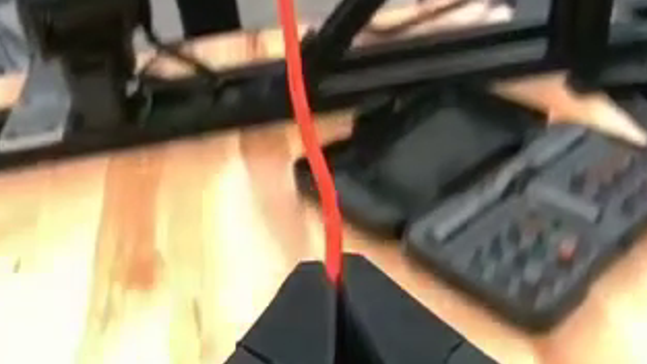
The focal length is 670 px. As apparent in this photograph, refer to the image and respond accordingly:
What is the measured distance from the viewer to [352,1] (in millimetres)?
481

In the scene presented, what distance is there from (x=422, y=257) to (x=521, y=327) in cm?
6.2

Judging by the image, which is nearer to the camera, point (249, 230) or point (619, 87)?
point (249, 230)

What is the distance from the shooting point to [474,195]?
390 millimetres

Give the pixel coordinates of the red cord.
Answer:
[329,267]

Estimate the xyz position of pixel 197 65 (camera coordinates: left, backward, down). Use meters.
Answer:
(0.104, -0.544, -0.096)

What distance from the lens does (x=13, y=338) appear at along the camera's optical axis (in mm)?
361

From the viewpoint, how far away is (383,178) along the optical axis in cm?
43.2

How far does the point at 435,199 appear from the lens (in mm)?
404

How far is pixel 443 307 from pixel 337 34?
0.752 feet

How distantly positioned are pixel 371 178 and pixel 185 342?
15.9cm

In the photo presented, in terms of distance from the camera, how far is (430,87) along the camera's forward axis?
511mm

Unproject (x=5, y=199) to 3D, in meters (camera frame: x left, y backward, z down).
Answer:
(0.233, -0.474, 0.013)

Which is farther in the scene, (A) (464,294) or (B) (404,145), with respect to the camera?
(B) (404,145)

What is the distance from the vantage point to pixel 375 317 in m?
0.082

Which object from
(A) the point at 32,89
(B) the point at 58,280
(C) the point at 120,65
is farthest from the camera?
(A) the point at 32,89

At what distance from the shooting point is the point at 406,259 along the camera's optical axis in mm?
381
